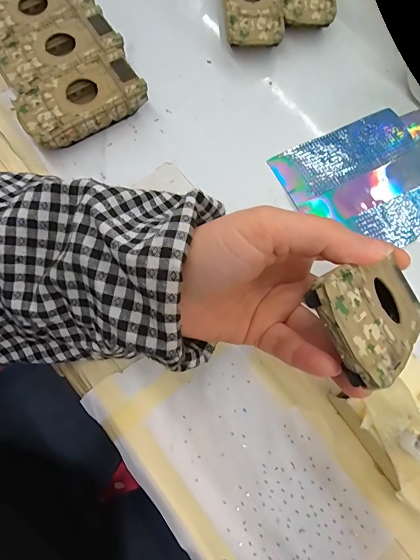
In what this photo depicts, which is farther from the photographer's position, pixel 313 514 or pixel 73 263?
pixel 313 514

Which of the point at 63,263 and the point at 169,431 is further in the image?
the point at 169,431

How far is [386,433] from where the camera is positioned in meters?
0.205

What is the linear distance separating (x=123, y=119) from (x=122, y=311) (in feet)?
0.665

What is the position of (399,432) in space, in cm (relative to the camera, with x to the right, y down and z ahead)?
(11.2, 9.0, 20.3)

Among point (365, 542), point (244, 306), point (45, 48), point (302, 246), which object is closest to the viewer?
point (302, 246)

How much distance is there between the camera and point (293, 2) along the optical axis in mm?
306

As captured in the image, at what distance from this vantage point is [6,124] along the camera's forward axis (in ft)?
0.944

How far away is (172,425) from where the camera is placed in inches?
9.12

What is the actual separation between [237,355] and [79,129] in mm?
211

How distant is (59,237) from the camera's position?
0.603 feet

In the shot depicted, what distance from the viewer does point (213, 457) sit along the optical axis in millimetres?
228

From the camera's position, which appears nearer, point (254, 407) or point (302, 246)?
point (302, 246)

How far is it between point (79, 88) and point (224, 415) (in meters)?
0.277

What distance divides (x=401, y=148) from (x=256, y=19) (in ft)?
0.550

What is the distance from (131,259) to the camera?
153mm

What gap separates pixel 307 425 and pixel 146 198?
181mm

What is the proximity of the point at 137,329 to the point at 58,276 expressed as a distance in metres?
0.049

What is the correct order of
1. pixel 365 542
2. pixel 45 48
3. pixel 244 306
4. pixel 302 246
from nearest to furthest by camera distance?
pixel 302 246 < pixel 244 306 < pixel 365 542 < pixel 45 48

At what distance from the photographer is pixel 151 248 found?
0.152 metres

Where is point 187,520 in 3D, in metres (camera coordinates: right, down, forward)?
(-0.014, 0.151, 0.218)

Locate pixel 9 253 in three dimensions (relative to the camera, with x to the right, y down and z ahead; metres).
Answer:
(-0.104, -0.014, 0.181)

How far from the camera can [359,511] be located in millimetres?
221
